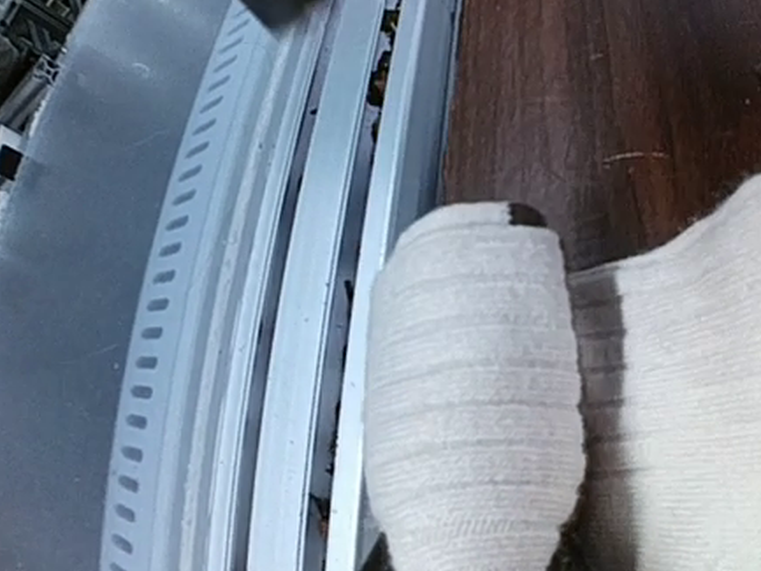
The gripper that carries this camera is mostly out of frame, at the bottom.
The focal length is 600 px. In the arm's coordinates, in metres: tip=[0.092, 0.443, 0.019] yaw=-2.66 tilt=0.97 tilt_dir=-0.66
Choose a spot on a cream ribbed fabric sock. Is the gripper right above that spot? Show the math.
Cream ribbed fabric sock: pixel (471, 415)
Spot straight below the gripper: (517, 549)
Offset right in the image ≈ 0.012 m, after correcting for the viewing angle (in raw pixels, the point is left of the landing spot)
Offset up in the image ≈ 0.022 m
Image right, in the arm's axes = (cos(yaw), sin(yaw)) = (cos(-2.66), sin(-2.66)) = (-0.886, -0.463)
Image up, in the arm's axes = (-sin(yaw), cos(yaw)) = (0.463, -0.886)
Move = offset right * image right + offset up * image up = 0.012 * (-0.886, -0.463) + 0.022 * (0.463, -0.886) = (0.000, -0.025) m
Goal = tip + move = (0.092, 0.443) + (0.000, -0.025) = (0.092, 0.418) m
Length of the move = sqrt(0.000^2 + (-0.025)^2) = 0.025 m
Lined up (within 0.02 m)? 0.025 >= 0.02, so no
